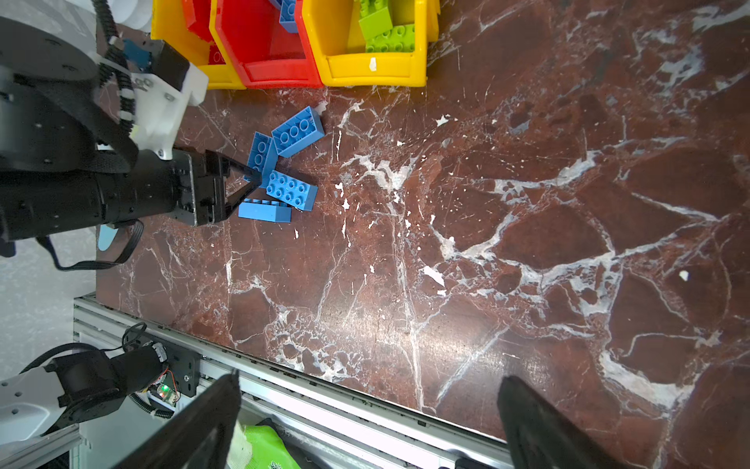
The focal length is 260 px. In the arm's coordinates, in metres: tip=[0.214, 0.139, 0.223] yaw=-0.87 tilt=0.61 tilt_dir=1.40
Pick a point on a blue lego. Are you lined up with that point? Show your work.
Blue lego: at (300, 131)
Spot straight below the gripper: (441, 282)
Gap right in the image ~ -0.171 m
Gap up in the image ~ 0.173 m
Image right, in the arm's axes = (cos(yaw), sin(yaw)) = (cos(-0.87), sin(-0.87)) = (0.645, -0.764)
Image up, in the arm's axes = (-sin(yaw), cos(yaw)) = (0.764, 0.645)
Move = gap right * image right + gap up * image up = -0.171 * (0.645, -0.764) + 0.173 * (0.764, 0.645) = (0.022, 0.242) m
Goal = tip + move = (0.214, 0.139) + (0.022, 0.242) = (0.236, 0.381) m
Length of the move = sqrt(0.022**2 + 0.242**2) = 0.243 m
Lined up (within 0.02 m)? 0.243 >= 0.02, so no
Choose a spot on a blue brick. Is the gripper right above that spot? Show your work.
Blue brick: at (269, 210)
Spot straight below the gripper: (441, 282)
Gap right in the image ~ -0.210 m
Gap up in the image ~ 0.078 m
Image right, in the arm's axes = (cos(yaw), sin(yaw)) = (cos(-0.87), sin(-0.87)) = (0.645, -0.764)
Image up, in the arm's axes = (-sin(yaw), cos(yaw)) = (0.764, 0.645)
Move = gap right * image right + gap up * image up = -0.210 * (0.645, -0.764) + 0.078 * (0.764, 0.645) = (-0.076, 0.211) m
Goal = tip + move = (0.214, 0.139) + (-0.076, 0.211) = (0.138, 0.350) m
Length of the move = sqrt((-0.076)**2 + 0.211**2) = 0.224 m
Lined up (within 0.02 m)? 0.224 >= 0.02, so no
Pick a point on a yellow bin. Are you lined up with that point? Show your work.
Yellow bin: at (347, 67)
Spot straight below the gripper: (441, 282)
Gap right in the image ~ -0.092 m
Gap up in the image ~ 0.217 m
Image right, in the arm's axes = (cos(yaw), sin(yaw)) = (cos(-0.87), sin(-0.87)) = (0.645, -0.764)
Image up, in the arm's axes = (-sin(yaw), cos(yaw)) = (0.764, 0.645)
Move = gap right * image right + gap up * image up = -0.092 * (0.645, -0.764) + 0.217 * (0.764, 0.645) = (0.106, 0.210) m
Goal = tip + move = (0.214, 0.139) + (0.106, 0.210) = (0.320, 0.349) m
Length of the move = sqrt(0.106**2 + 0.210**2) = 0.235 m
Lined up (within 0.02 m)? 0.235 >= 0.02, so no
